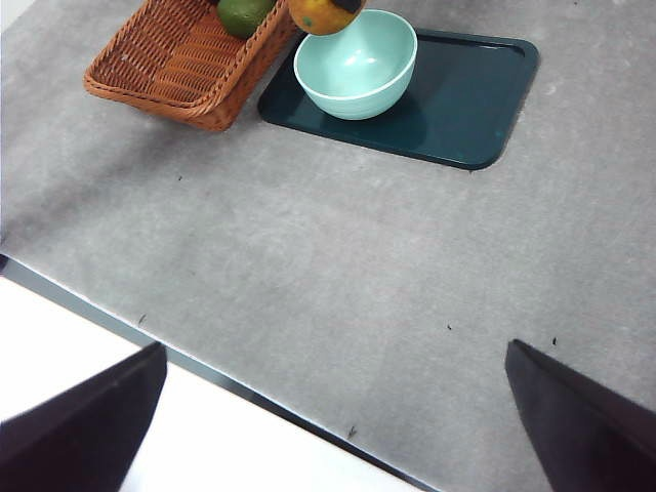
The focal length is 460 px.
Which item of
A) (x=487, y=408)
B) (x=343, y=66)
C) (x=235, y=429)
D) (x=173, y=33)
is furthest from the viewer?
(x=173, y=33)

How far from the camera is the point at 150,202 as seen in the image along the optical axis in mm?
492

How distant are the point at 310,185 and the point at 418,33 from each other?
21.9cm

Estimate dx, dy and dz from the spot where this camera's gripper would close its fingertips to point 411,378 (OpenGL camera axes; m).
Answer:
(0.056, -0.071, -0.224)

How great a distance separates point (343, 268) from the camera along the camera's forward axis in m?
0.40

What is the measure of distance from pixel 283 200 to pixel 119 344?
7.89 inches

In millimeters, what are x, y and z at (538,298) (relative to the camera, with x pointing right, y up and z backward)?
(154, -41, -354)

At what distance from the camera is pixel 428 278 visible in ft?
1.25

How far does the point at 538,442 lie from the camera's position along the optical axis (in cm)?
10.6

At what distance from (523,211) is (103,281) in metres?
0.40

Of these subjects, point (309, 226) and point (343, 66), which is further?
point (343, 66)

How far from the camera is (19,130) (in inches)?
23.69

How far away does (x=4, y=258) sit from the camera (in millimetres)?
504

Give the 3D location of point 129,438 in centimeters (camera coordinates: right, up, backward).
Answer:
(-4.7, -4.4, -10.5)

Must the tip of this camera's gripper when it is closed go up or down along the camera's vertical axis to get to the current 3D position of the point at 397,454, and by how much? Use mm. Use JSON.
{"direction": "down", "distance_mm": 118}

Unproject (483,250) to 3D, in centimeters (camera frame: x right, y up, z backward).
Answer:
(12.2, -0.5, -38.3)

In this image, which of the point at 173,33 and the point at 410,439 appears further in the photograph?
the point at 173,33

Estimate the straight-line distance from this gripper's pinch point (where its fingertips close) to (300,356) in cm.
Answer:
26.1

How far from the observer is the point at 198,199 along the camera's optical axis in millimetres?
479

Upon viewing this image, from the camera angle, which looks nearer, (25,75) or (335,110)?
(335,110)

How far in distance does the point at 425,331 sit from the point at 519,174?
16.5cm

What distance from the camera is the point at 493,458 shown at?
311 mm

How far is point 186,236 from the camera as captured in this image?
1.509ft

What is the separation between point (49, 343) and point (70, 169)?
8.45 inches

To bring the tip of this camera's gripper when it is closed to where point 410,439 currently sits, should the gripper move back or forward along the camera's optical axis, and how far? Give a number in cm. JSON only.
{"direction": "forward", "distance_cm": 20.5}

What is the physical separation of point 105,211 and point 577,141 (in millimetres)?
474

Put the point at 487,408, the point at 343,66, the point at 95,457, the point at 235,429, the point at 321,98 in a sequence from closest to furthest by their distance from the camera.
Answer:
the point at 95,457, the point at 487,408, the point at 235,429, the point at 321,98, the point at 343,66
